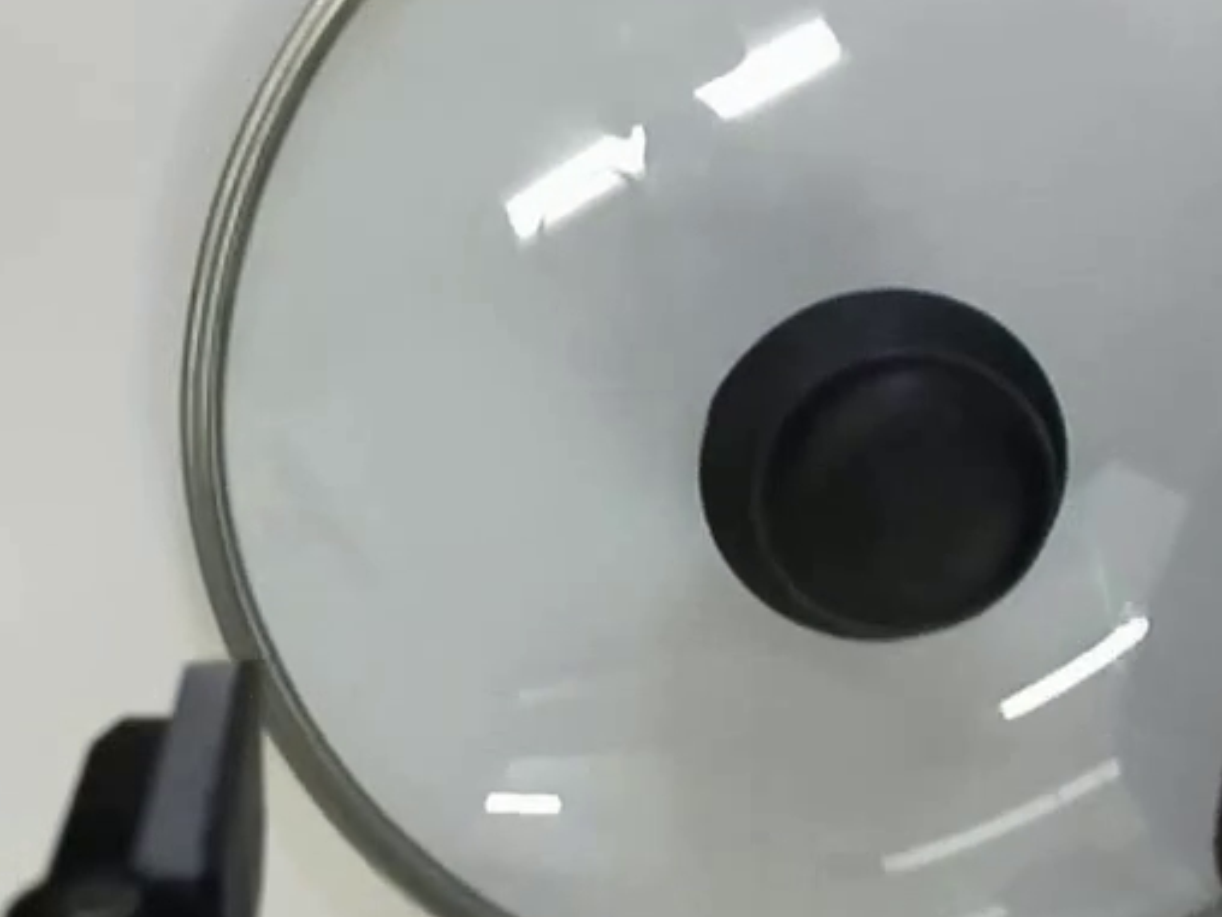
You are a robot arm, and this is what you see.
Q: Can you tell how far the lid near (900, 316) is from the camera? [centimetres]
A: Roughly 27.6 cm.
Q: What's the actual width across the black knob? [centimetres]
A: Roughly 5.6 cm.
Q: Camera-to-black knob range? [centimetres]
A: Roughly 26.9 cm.
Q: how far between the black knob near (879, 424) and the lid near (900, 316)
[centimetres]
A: Roughly 1.9 cm.
